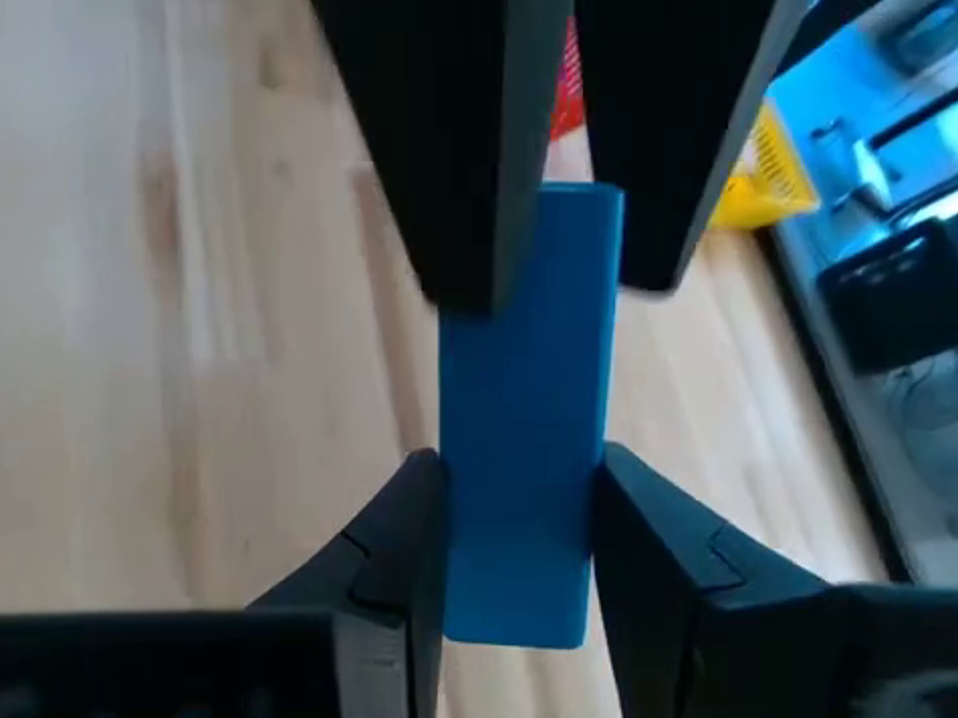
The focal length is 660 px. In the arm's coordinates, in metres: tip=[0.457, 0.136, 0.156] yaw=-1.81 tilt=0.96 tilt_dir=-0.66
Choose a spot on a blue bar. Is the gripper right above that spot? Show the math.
Blue bar: at (529, 412)
Where the gripper would land: (512, 476)
Error right in the picture: about -0.009 m, ignoring height (the point only appears right of the landing spot because of the viewpoint)
Error up in the picture: about 0.003 m
Picture right, in the arm's axes = (cos(yaw), sin(yaw)) = (cos(-1.81), sin(-1.81)) = (-0.237, -0.972)
Picture up, in the arm's axes = (-sin(yaw), cos(yaw)) = (0.972, -0.237)
Move = error right * picture right + error up * picture up = -0.009 * (-0.237, -0.972) + 0.003 * (0.972, -0.237) = (0.005, 0.008) m
Target = tip + move = (0.457, 0.136) + (0.005, 0.008) = (0.462, 0.144) m
Length of the move = sqrt(0.005^2 + 0.008^2) = 0.009 m
Lined up (within 0.02 m)? 0.009 < 0.02, so yes
